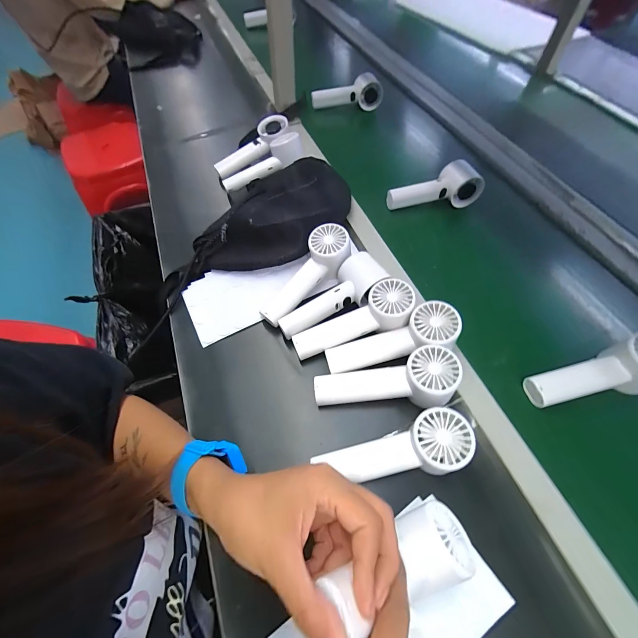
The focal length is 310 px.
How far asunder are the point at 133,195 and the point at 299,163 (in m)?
0.980

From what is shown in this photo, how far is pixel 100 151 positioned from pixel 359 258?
54.08 inches

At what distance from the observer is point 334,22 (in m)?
1.047

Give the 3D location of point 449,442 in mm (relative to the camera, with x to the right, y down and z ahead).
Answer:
(119, 113, 284)

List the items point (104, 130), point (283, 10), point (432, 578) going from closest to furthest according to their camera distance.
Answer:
1. point (432, 578)
2. point (283, 10)
3. point (104, 130)

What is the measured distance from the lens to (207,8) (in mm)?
1095

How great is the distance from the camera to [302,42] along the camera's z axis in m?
1.079

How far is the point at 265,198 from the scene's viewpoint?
18.49 inches

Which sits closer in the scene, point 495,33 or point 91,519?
point 91,519

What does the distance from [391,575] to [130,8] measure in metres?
1.413

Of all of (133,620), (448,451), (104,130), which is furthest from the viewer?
(104,130)

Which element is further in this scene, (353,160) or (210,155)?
(353,160)

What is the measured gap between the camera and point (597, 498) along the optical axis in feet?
1.363

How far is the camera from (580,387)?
347mm

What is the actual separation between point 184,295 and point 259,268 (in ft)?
0.373

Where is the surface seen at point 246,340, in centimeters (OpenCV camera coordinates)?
(-9.7, 2.9, 41.8)

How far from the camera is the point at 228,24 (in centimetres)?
100.1

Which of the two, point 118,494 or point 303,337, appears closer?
point 118,494

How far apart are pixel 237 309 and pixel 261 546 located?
0.296 m

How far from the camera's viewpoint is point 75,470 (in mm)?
191

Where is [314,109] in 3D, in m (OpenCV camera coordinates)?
(-0.010, -0.491, 0.731)

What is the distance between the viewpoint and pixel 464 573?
0.229 m

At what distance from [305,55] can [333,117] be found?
2.019 ft
